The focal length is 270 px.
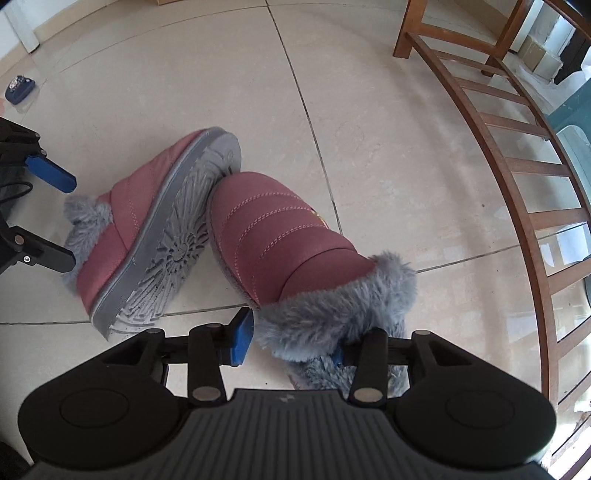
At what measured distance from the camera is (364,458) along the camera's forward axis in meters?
0.037

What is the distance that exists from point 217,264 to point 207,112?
0.684ft

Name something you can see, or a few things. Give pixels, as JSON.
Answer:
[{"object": "wooden slatted shoe rack", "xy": [517, 177]}]

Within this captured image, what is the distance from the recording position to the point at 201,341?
0.272ft

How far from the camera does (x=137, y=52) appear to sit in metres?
0.403

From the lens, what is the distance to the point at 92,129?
0.325 m

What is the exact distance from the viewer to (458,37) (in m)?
0.320

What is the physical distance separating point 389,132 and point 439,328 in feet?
0.792

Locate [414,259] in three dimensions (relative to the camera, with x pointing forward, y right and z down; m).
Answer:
(0.264, 0.128, 0.013)

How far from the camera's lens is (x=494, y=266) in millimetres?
262

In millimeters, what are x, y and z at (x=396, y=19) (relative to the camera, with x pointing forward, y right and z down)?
(455, 257, -537)

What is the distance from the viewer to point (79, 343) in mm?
228

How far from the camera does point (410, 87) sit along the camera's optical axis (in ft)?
1.164

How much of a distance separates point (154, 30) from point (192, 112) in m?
0.382

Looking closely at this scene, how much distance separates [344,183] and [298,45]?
29.7 cm

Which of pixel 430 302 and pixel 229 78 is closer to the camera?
pixel 430 302

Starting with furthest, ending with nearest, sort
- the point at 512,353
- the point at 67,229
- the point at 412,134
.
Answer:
the point at 412,134 > the point at 67,229 > the point at 512,353

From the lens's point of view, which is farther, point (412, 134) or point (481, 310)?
point (412, 134)
